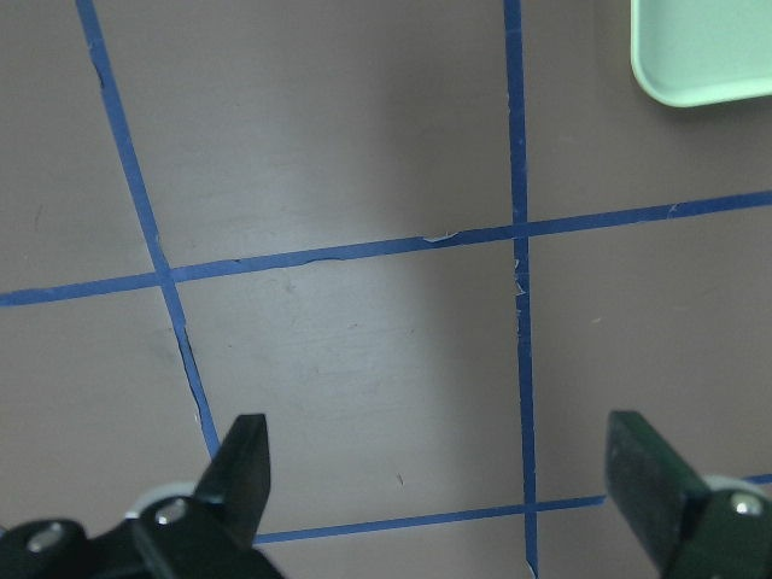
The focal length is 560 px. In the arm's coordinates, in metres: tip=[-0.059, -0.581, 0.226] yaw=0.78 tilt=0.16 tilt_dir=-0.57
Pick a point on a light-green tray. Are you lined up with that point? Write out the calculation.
Light-green tray: at (697, 51)
Going straight down, the gripper lands at: (408, 226)
Gap right in the picture ~ 0.172 m
Gap up in the picture ~ 0.103 m
Picture right, in the arm's axes = (cos(yaw), sin(yaw)) = (cos(0.78), sin(0.78)) = (0.711, 0.703)
Picture up, in the arm's axes = (-sin(yaw), cos(yaw)) = (-0.703, 0.711)
Move = gap right * picture right + gap up * picture up = 0.172 * (0.711, 0.703) + 0.103 * (-0.703, 0.711) = (0.050, 0.194) m
Goal = tip + move = (-0.059, -0.581) + (0.050, 0.194) = (-0.009, -0.387) m
Distance to move = sqrt(0.050**2 + 0.194**2) = 0.200 m
Lined up (within 0.02 m)? 0.200 >= 0.02, so no
